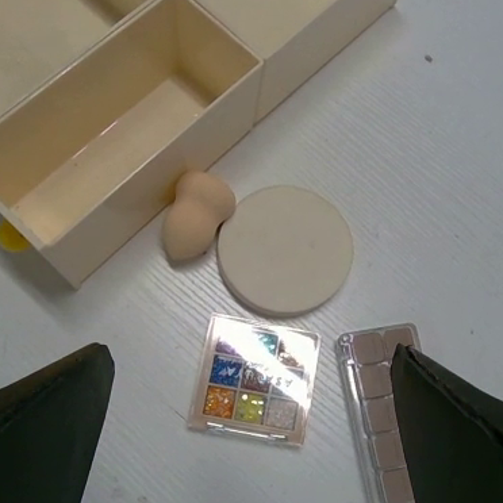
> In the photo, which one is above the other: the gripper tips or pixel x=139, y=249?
pixel x=139, y=249
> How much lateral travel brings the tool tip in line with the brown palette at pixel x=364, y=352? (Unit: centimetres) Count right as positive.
6.3
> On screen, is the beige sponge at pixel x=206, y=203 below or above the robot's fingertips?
above
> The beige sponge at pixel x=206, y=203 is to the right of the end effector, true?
no
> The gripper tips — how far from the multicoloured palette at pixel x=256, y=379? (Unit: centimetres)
18.1
